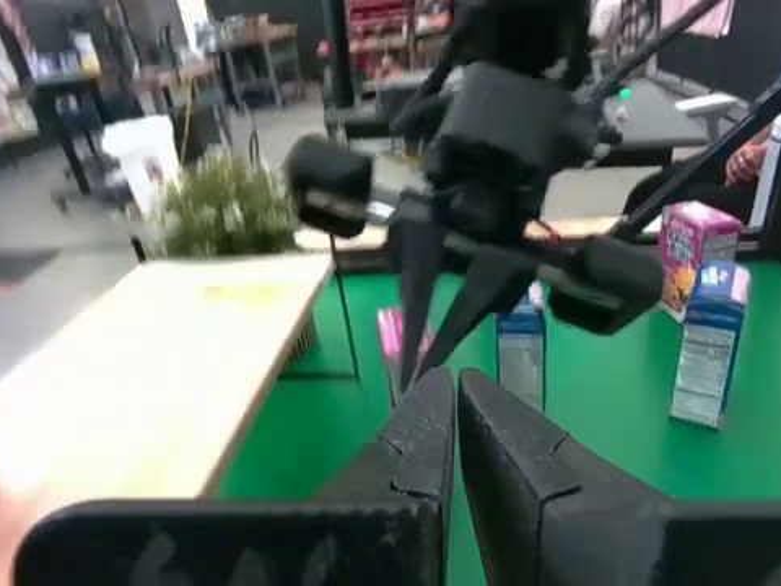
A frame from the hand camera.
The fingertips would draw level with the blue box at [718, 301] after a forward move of 0.281 meters.
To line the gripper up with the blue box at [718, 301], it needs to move 0.228 meters to the right.
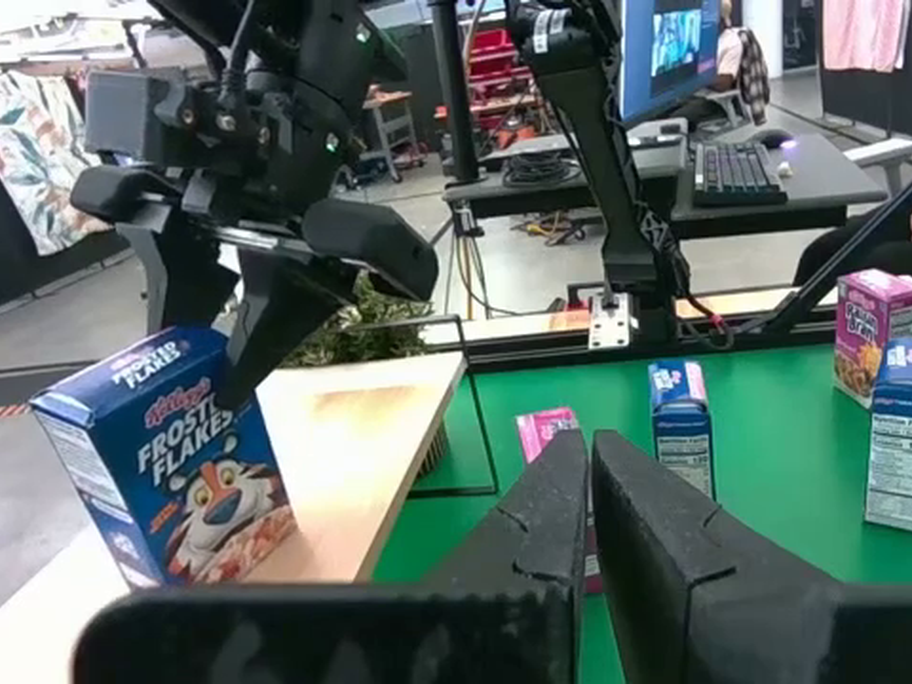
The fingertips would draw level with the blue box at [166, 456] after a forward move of 0.132 meters.
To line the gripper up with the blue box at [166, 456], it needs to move 0.167 meters to the left.
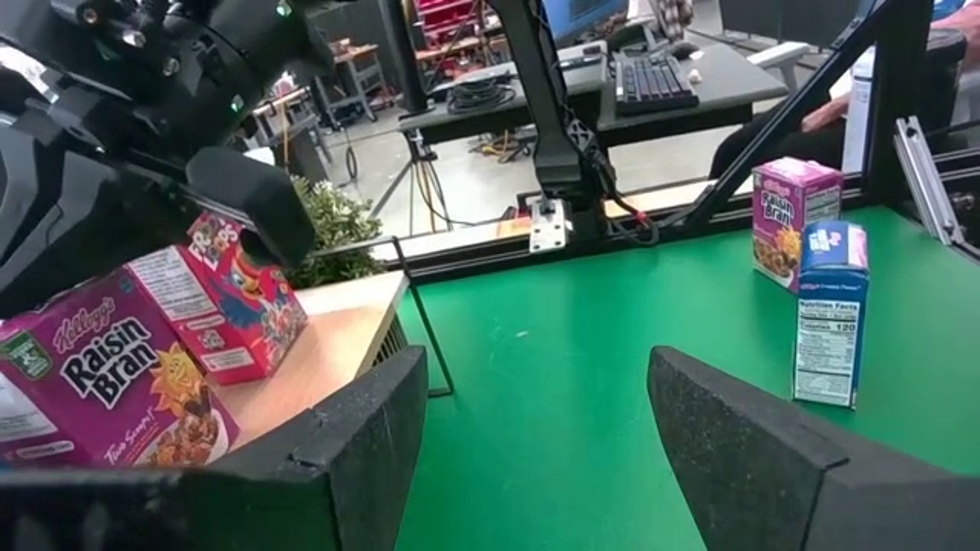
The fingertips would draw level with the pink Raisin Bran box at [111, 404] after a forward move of 0.096 meters.
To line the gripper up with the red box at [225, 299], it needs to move 0.183 meters to the left.
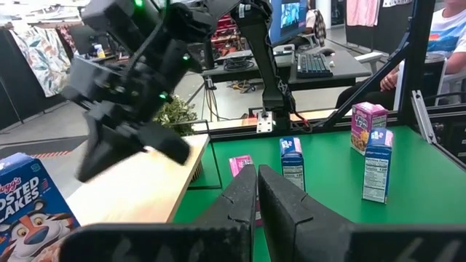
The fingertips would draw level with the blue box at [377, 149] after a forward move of 0.277 meters.
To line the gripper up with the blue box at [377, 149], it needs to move 0.236 meters to the right.
